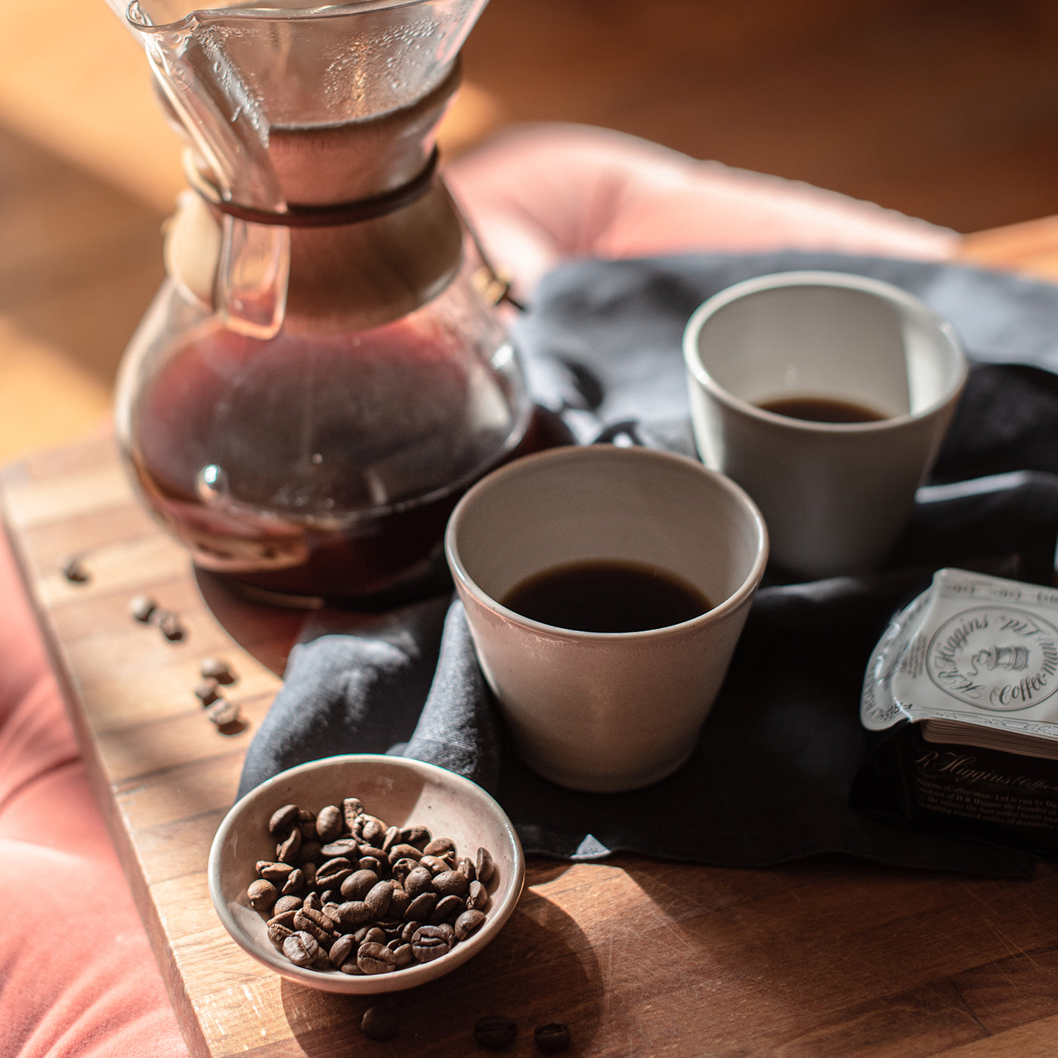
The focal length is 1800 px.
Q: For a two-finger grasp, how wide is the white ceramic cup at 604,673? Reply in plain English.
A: My estimate is 0.093 meters.
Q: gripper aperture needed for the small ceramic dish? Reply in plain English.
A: About 0.079 meters across.
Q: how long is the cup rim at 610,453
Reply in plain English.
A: It's about 0.085 meters long.
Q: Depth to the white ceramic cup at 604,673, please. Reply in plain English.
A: 0.452 meters, roughly.
